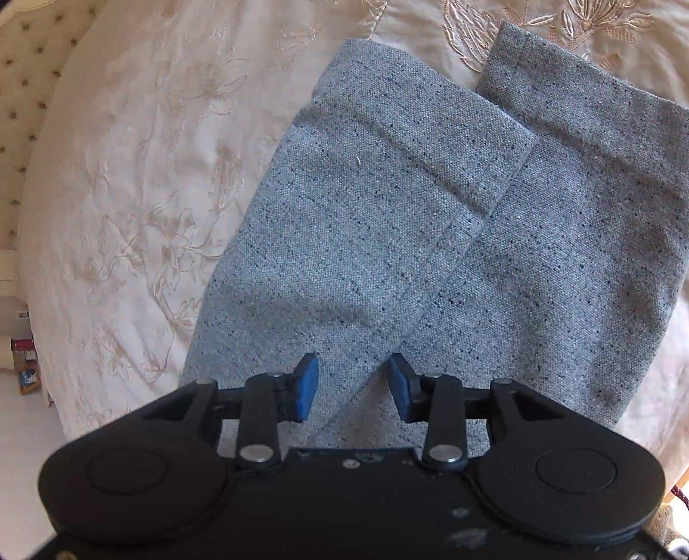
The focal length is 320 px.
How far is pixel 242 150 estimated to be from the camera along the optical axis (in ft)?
0.735

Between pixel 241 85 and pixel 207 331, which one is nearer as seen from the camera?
pixel 207 331

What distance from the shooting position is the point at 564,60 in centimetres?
10.9

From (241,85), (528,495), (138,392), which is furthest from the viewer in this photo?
(138,392)

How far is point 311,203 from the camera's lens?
0.495 feet

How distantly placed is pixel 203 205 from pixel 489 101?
0.739 ft

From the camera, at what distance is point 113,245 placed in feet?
1.093

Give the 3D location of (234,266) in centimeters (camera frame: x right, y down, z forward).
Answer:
(-6.5, -1.1, 16.8)

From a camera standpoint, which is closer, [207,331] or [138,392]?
[207,331]

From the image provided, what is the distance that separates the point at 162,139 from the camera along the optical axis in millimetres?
288

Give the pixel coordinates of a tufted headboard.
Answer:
(30,86)

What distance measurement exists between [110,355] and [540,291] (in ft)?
1.517

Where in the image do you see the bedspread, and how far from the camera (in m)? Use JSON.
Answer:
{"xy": [129, 194], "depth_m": 0.319}

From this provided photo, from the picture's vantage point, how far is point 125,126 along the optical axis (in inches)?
13.73

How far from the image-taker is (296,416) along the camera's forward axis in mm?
98

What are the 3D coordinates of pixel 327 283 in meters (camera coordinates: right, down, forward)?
(-0.012, -0.001, 0.149)

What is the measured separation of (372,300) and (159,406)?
99mm

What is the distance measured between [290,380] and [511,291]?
0.104m

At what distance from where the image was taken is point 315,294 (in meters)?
0.151
